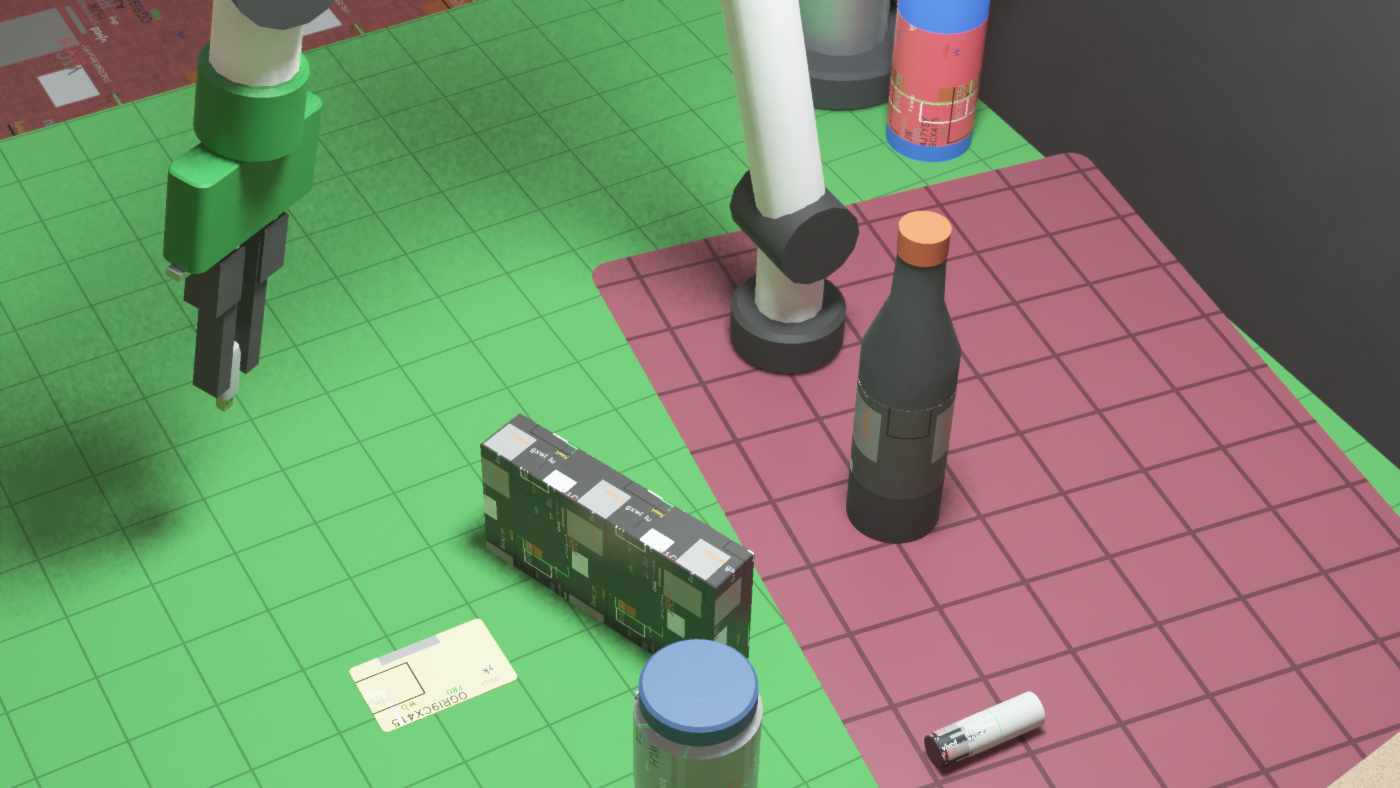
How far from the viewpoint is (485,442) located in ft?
4.350

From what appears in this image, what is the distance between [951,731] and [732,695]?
19.5cm

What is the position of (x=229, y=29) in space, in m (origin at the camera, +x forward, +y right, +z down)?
(1.109, -0.235, -0.182)

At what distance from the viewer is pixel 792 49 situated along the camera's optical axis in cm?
133.9

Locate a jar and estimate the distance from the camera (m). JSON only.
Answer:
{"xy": [697, 718], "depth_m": 1.110}

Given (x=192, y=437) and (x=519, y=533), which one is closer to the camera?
(x=519, y=533)

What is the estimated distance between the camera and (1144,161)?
2023 millimetres

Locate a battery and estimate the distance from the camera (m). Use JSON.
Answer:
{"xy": [984, 730], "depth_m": 1.267}

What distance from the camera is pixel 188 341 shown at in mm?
1525

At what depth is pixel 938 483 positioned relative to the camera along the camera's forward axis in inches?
54.30

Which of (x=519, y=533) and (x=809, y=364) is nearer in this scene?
(x=519, y=533)

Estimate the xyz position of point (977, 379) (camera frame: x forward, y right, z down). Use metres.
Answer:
(1.513, 0.189, -0.010)

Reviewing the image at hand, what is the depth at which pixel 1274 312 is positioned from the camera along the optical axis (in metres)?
1.931

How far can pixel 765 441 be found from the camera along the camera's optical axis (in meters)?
1.465

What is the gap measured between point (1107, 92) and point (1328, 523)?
71.5 cm

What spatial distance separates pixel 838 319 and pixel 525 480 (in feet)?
0.959

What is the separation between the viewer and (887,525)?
1.389 meters

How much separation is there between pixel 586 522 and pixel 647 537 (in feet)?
0.145

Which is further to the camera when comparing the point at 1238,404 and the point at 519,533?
the point at 1238,404
